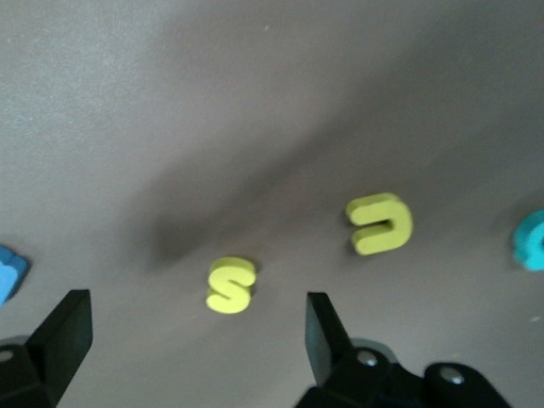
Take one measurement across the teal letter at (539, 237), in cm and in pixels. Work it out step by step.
Real span: about 2.6 cm
Endpoints: (539, 210), (539, 270)
Span in pixels = 270 - 210 = 60 px
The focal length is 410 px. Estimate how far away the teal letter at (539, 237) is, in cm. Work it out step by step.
Depth = focal length * real span / span in pixels = 410 * 2.6 / 60 = 17.8 cm
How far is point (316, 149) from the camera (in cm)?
17.2
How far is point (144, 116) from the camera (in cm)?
16.9
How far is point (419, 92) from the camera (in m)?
0.164
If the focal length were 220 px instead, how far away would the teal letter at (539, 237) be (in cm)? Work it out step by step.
Depth = focal length * real span / span in pixels = 220 * 2.6 / 60 = 9.5 cm
